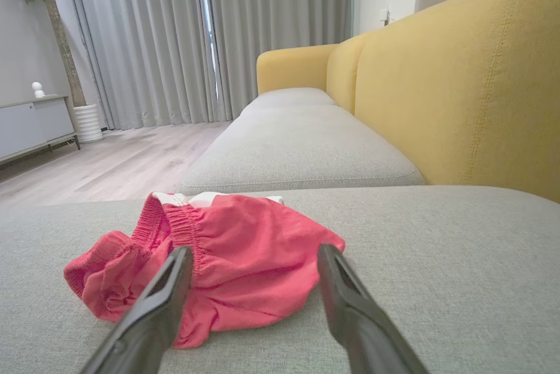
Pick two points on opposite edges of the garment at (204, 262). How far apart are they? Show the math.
Physical size ≈ 12.3 cm
Opposite edges: (204, 193), (204, 341)
Size in the image = 341 − 193 = 148 px
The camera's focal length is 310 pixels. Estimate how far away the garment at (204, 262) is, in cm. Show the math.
Distance from the camera = focal length × physical size ÷ size in the image = 310 × 12.3 ÷ 148 = 25.8 cm
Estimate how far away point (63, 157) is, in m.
2.674
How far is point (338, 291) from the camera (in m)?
0.085
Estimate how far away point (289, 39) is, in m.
3.274
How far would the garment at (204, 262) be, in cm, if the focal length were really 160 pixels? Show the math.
Distance from the camera = focal length × physical size ÷ size in the image = 160 × 12.3 ÷ 148 = 13.3 cm
